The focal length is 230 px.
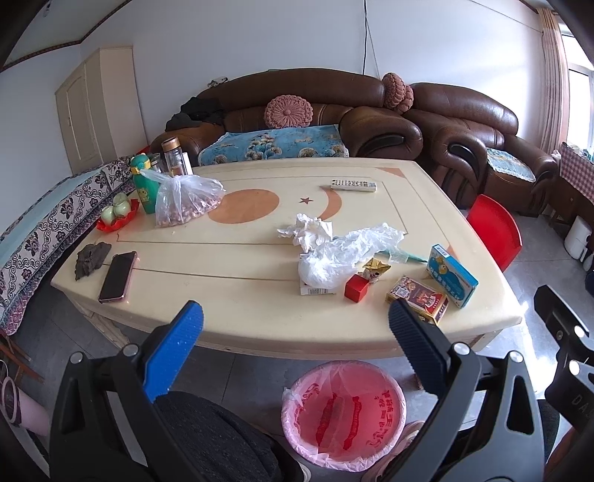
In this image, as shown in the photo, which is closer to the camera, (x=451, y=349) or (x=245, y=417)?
(x=451, y=349)

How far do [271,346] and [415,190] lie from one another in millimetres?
618

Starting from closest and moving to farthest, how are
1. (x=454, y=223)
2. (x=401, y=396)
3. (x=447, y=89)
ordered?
(x=401, y=396)
(x=454, y=223)
(x=447, y=89)

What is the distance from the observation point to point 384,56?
145.6 centimetres

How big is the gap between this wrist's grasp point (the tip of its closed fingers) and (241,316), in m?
0.25

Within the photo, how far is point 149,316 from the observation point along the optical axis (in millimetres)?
346

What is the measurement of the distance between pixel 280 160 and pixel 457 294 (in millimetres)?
809

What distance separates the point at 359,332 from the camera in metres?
0.31

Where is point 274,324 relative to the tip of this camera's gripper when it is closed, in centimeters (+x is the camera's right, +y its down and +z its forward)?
(-3.5, 9.8, 20.3)

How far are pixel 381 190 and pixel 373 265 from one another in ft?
1.39

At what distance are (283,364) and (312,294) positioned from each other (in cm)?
48.1

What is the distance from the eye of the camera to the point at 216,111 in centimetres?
163.5

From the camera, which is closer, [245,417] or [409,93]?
[245,417]

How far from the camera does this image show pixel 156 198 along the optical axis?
0.55 m

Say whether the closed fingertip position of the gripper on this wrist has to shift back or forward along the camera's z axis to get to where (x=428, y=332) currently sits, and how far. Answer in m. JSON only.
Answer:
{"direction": "back", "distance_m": 0.052}

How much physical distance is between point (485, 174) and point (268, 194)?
4.924ft

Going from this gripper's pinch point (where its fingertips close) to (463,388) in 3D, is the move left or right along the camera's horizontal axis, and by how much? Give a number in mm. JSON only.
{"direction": "right", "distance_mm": 53}

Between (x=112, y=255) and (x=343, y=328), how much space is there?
62.5 cm

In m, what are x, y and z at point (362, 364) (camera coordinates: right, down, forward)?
(0.144, 0.277, 0.436)

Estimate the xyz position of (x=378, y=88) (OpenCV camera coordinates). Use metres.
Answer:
(0.659, -1.228, 1.484)

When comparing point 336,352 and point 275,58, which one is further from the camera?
point 275,58

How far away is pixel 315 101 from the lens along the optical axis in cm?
158.8

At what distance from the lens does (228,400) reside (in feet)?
1.95

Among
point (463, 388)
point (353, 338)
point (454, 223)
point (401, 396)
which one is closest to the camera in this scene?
point (463, 388)

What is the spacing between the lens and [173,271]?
0.44 m

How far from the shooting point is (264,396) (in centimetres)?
61.0

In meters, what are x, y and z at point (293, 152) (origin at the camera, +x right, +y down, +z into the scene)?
(-0.022, -0.499, 1.262)
